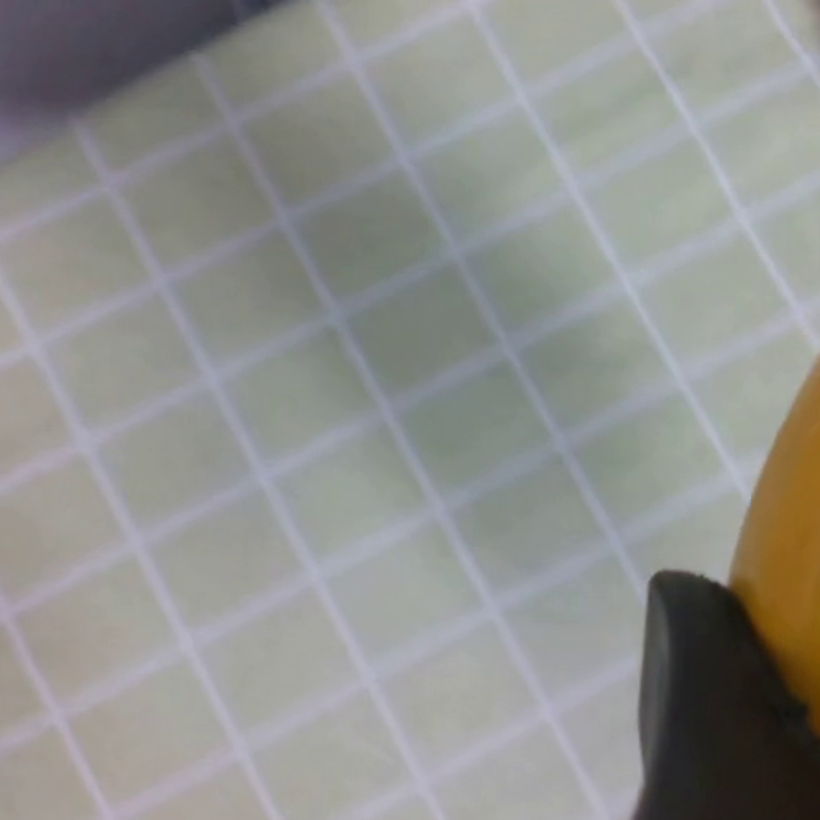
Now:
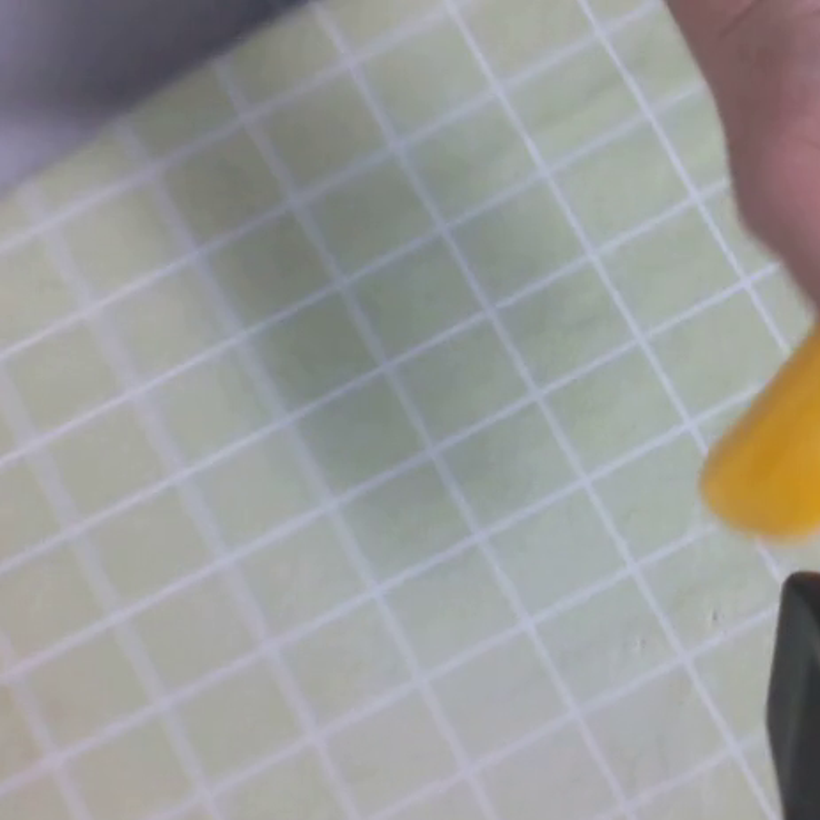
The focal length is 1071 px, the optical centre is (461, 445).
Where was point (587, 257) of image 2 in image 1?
[620, 286]
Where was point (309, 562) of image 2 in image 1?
[299, 638]
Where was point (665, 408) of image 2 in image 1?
[711, 461]
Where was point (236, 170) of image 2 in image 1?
[217, 181]
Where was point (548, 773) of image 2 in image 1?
out of view
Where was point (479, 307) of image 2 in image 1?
[498, 343]
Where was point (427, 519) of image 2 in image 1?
[438, 588]
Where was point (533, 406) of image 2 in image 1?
[561, 458]
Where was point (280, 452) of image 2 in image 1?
[267, 509]
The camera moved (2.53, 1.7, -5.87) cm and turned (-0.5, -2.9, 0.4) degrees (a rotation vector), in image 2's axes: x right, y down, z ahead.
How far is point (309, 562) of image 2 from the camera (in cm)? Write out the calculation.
Same point in image 1: (299, 638)
Lens distortion: small
Without the rotation = (299, 638) rotated by (0.5, 2.9, -0.4) degrees = (356, 628)
Disparity in y = 628 - 562 = 66 px
Pixels from centre = 628 - 445 = 183 px
Depth = (focal length * move down - pixels from centre * move ahead) / disparity = (1071 * 1.7 - 183 * (-5.87)) / 66 = (1820.7 - (-1074.21)) / 66 = 2894.91 / 66 = 43.9 cm
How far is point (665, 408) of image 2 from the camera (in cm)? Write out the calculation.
Same point in image 1: (711, 461)
Lens distortion: small
Without the rotation = (711, 461) rotated by (0.5, 2.9, -0.4) degrees = (769, 450)
Disparity in x = 769 - 665 = 104 px
Pixels from centre = 769 - 461 = 308 px
Depth = (focal length * move right - pixels from centre * move ahead) / disparity = (1071 * 2.53 - 308 * (-5.87)) / 104 = (2709.63 - (-1807.96)) / 104 = 4517.59 / 104 = 43.4 cm
